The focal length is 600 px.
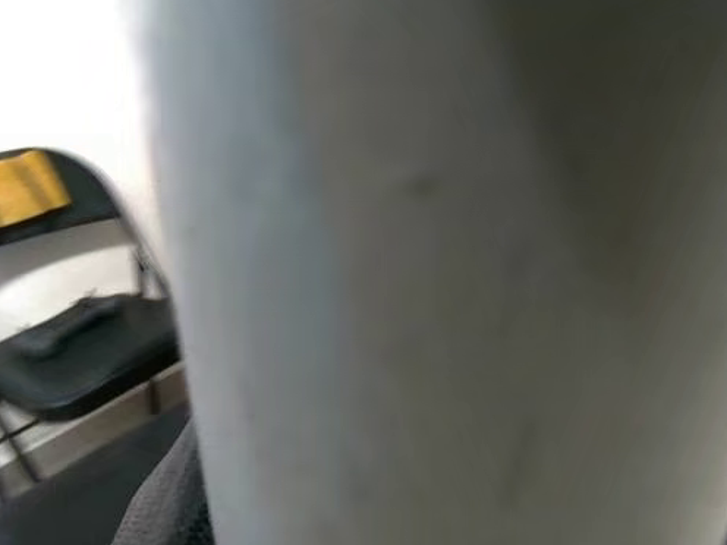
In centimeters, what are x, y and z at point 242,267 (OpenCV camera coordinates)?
(-1.1, 0.0, 5.5)

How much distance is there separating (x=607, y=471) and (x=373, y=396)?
2.2 cm

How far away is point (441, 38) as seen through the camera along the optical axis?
4.9 cm

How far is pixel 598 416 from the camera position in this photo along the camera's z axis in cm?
5.2

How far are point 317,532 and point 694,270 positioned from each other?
0.139 feet

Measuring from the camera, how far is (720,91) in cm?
5.2

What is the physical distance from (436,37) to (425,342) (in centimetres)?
2.6

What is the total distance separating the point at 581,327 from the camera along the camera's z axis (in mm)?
51

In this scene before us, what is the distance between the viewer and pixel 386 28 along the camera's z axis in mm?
50

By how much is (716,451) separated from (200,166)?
0.058 m

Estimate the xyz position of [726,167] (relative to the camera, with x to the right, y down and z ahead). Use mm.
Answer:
(32, -9, 53)

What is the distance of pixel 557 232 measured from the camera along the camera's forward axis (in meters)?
0.050

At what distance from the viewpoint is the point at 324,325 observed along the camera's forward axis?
0.173 feet

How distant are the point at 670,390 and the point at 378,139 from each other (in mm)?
35

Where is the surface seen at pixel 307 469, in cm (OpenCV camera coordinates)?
(-0.5, 1.9, 5.5)

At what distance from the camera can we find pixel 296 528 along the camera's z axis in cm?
5.7

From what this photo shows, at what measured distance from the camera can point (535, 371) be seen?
51 mm

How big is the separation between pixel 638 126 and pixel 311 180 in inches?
1.10
